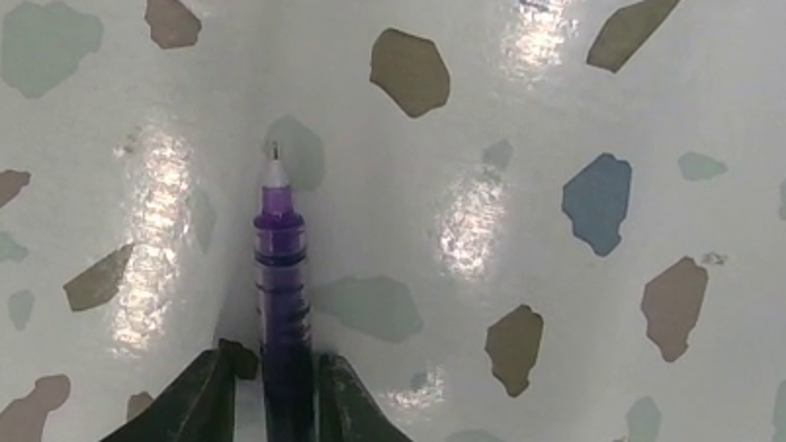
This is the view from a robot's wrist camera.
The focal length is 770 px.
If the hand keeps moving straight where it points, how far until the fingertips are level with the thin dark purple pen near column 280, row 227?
12 mm

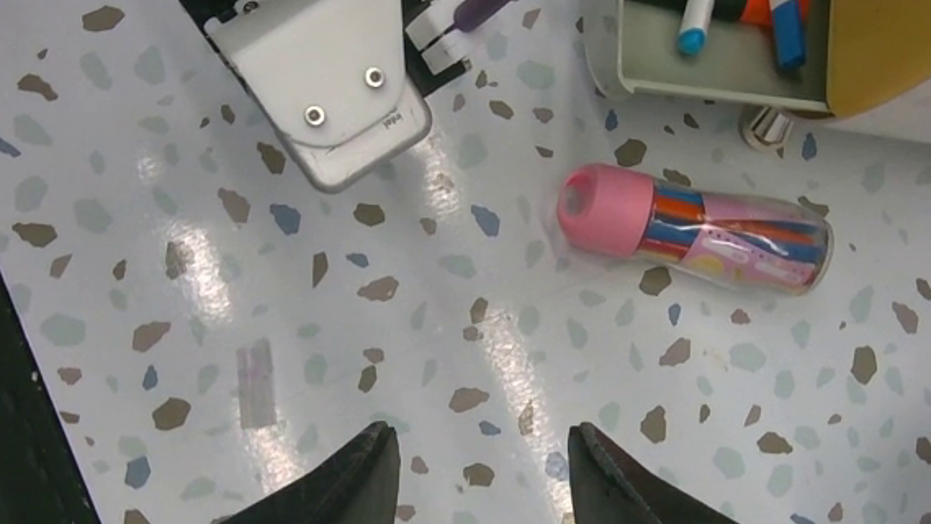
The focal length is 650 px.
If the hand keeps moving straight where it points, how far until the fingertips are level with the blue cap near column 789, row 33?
236 mm

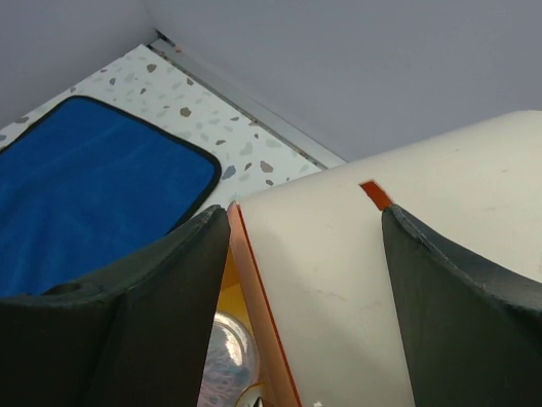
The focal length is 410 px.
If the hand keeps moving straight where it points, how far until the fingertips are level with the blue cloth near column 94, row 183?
206 mm

